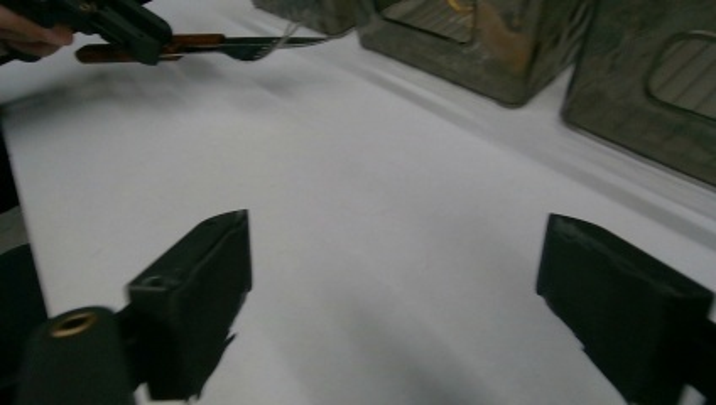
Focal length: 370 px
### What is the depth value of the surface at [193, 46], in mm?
282

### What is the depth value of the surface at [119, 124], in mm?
297

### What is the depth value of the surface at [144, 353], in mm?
64

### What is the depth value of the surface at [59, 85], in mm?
364

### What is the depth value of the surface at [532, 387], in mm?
128

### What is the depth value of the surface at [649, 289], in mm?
63

